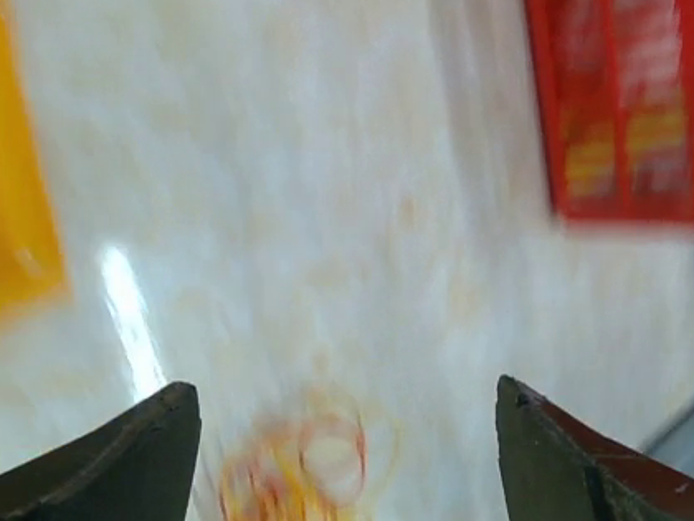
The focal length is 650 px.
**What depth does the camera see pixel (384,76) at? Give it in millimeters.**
Pixel (384,76) sits about 396 mm away.

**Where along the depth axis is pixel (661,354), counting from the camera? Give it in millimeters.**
Its depth is about 640 mm.

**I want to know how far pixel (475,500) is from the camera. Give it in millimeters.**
Somewhere near 440 mm.

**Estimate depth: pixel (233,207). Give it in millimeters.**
I'd say 323 mm.

